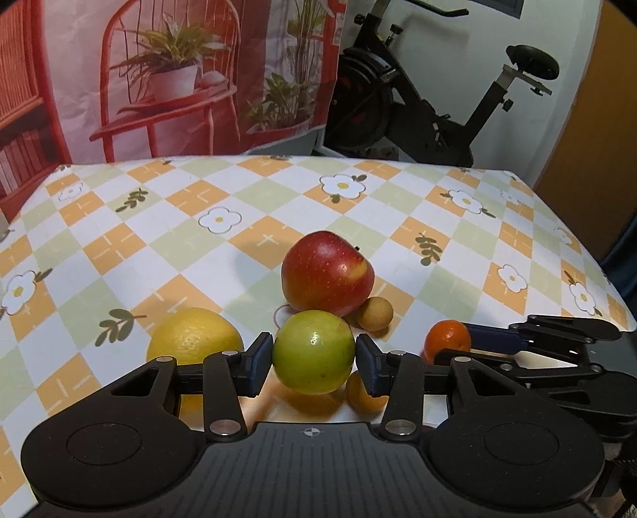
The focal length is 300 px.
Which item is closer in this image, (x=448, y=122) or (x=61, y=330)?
(x=61, y=330)

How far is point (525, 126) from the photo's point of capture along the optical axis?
94.7cm

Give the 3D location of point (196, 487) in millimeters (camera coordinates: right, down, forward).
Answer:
(-21, 39, 40)

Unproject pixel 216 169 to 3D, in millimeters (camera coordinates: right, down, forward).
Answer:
(-121, -126, 350)

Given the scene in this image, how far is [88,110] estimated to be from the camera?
45.0cm

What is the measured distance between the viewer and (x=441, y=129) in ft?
3.107

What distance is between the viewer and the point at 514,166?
1.090 m

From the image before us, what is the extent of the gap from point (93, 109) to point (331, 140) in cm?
107.2

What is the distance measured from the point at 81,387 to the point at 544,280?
47.0 cm

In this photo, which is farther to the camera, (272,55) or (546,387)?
(272,55)

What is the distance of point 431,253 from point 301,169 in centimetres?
19.3

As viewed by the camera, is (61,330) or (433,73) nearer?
(61,330)

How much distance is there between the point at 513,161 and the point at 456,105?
1.210ft

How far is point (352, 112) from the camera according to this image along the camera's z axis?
1.175m

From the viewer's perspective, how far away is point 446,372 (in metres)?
0.093

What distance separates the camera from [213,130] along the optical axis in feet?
2.590

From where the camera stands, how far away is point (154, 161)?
0.362m

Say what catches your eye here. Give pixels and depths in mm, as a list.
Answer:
- lemon (195,337): 144 mm
- tangerine (445,338): 178 mm
- exercise bike (418,99): 971 mm
- red apple (327,273): 178 mm
- green apple (314,352): 132 mm
- small brown round fruit (374,313): 205 mm
